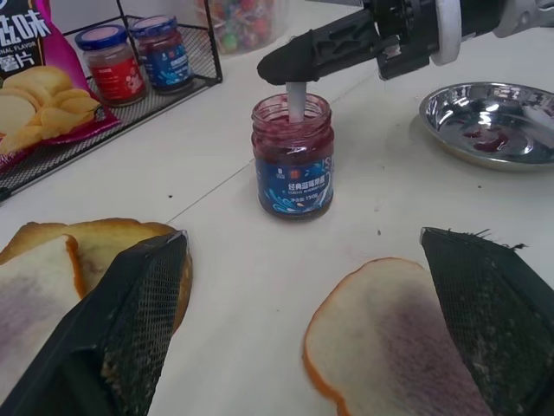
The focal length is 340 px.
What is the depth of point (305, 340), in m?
0.182
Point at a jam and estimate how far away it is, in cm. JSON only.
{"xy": [293, 166], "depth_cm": 22.5}
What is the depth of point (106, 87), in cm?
42.1
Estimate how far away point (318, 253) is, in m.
0.238
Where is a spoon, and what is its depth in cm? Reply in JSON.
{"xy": [294, 102], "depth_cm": 22.9}
